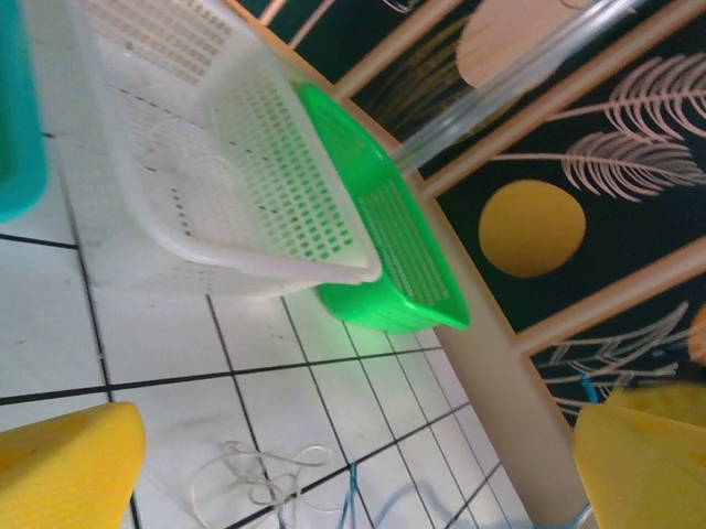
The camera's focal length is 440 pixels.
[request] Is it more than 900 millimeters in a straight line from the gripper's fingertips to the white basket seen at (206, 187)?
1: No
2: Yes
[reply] 1
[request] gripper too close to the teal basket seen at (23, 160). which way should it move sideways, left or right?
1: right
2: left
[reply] 1
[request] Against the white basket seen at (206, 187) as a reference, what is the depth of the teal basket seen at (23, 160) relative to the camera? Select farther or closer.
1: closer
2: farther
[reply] 1
